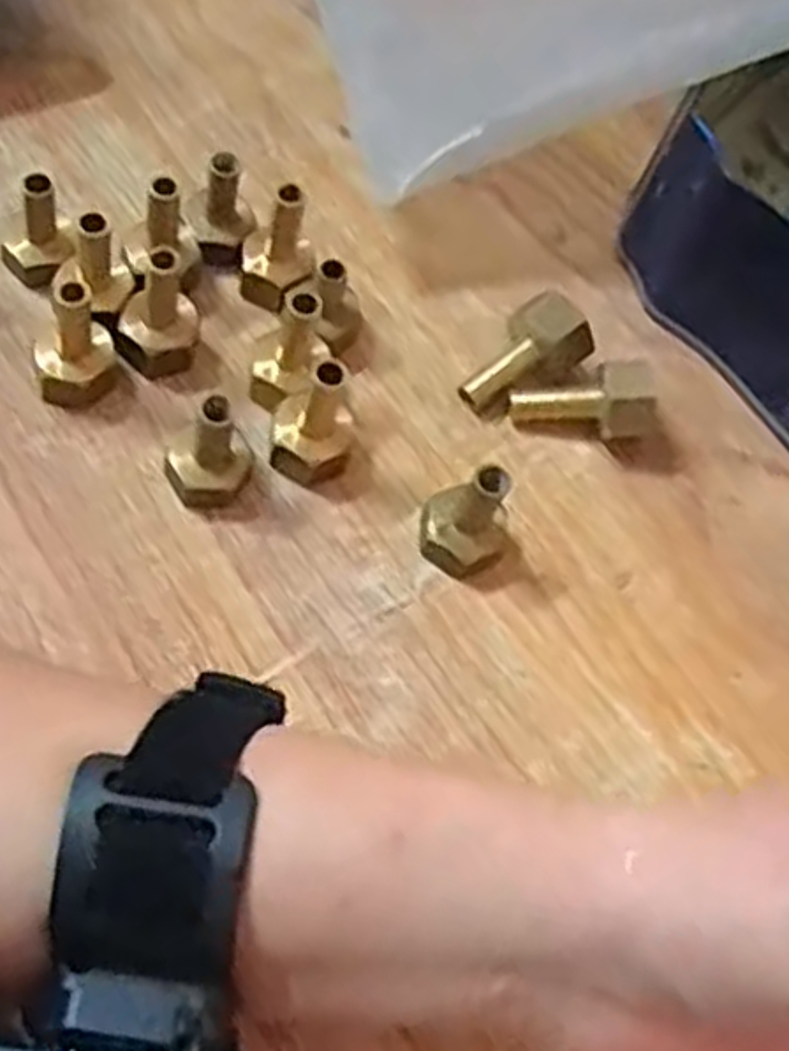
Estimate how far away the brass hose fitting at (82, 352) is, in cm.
34.0
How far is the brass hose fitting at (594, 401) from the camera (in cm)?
35.9
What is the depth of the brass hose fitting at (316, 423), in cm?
33.1
